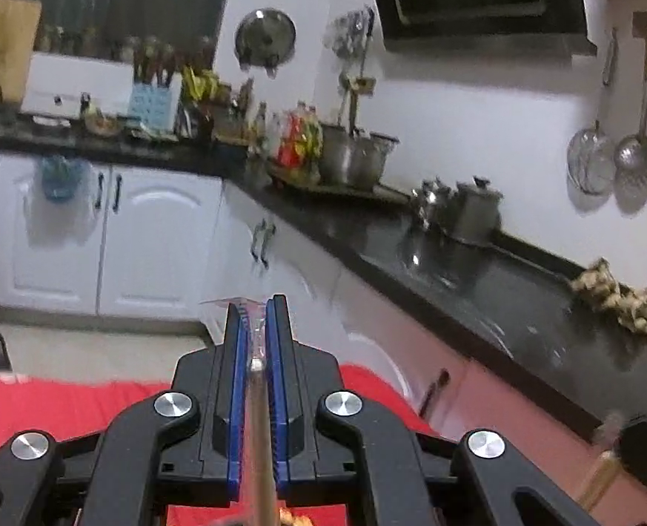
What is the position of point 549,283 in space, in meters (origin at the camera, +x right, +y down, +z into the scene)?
(0.521, 0.058, 0.959)

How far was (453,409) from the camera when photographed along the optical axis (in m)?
0.65

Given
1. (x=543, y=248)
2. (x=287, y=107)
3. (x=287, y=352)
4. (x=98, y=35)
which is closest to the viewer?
(x=287, y=352)

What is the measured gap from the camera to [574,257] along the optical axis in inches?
40.82

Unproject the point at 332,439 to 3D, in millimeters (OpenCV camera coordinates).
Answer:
(2, 32, 78)

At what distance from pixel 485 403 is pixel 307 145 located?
4.664 ft

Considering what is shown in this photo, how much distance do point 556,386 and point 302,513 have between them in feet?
1.04

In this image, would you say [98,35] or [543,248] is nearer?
[543,248]

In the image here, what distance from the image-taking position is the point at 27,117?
5.139ft

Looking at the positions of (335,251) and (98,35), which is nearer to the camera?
(335,251)

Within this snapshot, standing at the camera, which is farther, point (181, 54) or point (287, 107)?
point (287, 107)

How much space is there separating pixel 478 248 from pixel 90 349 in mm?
1346

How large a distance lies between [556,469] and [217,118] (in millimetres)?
1873

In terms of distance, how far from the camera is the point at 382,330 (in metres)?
0.82

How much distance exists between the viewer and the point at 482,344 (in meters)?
0.59

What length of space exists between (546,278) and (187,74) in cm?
168.2

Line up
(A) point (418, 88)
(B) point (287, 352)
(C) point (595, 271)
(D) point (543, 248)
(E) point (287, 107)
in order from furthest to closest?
(E) point (287, 107) > (A) point (418, 88) > (D) point (543, 248) > (C) point (595, 271) > (B) point (287, 352)

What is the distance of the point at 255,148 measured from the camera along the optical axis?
1987 mm

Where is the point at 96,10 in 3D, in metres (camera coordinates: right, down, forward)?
(-1.031, -1.168, 1.699)

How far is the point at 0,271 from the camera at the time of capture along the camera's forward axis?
134.0cm

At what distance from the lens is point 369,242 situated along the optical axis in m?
0.97

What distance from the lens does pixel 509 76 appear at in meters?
1.20

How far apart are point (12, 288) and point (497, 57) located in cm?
183.6
